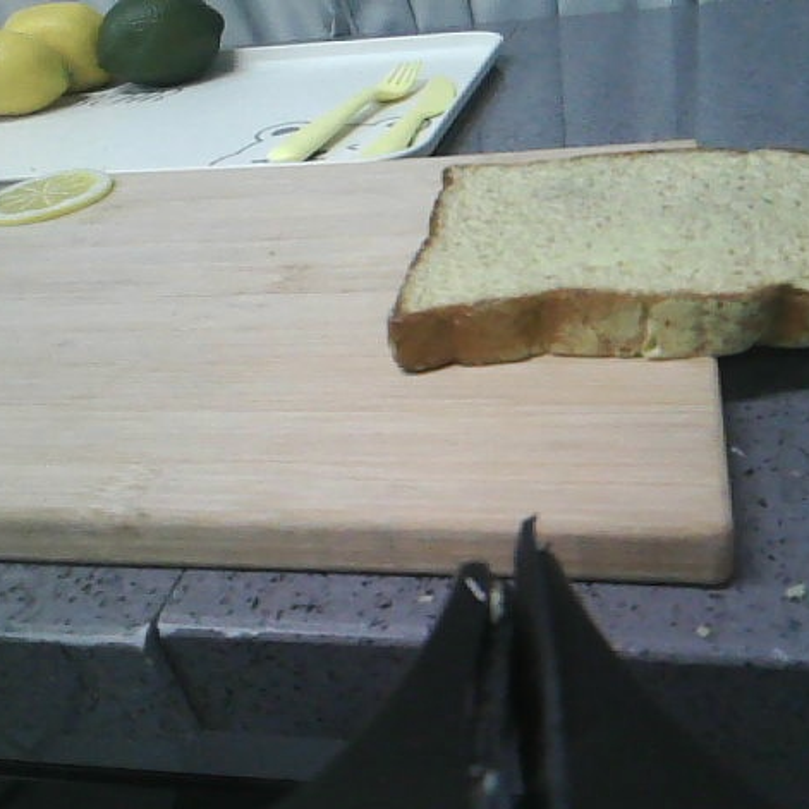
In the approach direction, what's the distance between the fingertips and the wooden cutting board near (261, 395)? approximately 123 mm
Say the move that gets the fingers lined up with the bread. 39 mm to the right, 25 mm up
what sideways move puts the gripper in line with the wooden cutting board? 69 mm to the left
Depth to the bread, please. approximately 251 mm
